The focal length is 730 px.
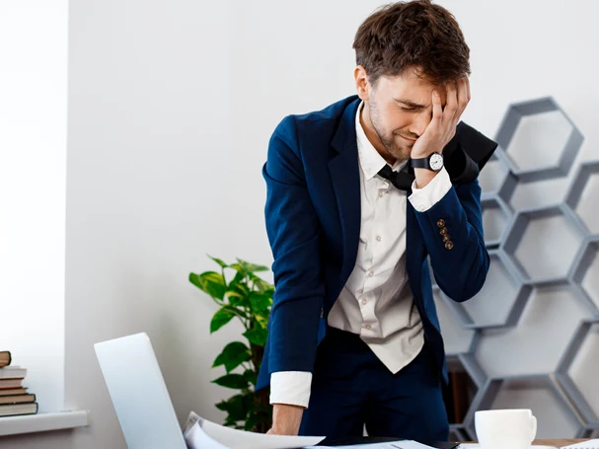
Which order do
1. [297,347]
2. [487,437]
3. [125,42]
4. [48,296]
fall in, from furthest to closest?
1. [125,42]
2. [48,296]
3. [297,347]
4. [487,437]

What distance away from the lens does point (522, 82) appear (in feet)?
8.26

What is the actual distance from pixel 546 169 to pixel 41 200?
5.23 ft

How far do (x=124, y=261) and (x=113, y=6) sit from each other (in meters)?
0.87

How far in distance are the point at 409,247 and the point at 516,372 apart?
1.14 m

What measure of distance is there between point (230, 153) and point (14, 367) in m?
1.39

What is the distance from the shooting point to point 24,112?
2.26 m

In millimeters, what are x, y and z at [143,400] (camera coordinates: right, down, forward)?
(-204, 230, 955)

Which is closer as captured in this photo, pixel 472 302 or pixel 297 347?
pixel 297 347

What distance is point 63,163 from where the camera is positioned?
218cm

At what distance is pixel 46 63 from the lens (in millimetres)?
2250

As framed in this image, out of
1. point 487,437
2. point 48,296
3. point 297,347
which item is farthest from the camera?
point 48,296

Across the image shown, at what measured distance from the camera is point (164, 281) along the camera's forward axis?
257 centimetres

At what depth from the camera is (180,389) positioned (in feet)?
8.56

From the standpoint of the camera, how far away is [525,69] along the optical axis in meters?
2.52

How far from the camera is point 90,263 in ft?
7.28

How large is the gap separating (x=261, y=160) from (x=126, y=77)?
28.8 inches

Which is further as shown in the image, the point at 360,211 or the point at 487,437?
the point at 360,211

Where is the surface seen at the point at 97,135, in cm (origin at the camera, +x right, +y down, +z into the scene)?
(-64, -28, 232)

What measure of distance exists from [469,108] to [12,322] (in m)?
1.68

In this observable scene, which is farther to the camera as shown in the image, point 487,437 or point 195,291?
point 195,291

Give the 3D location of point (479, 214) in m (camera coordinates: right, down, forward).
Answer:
(0.38, -0.02, 1.53)

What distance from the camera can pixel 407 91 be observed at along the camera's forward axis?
1.38 metres
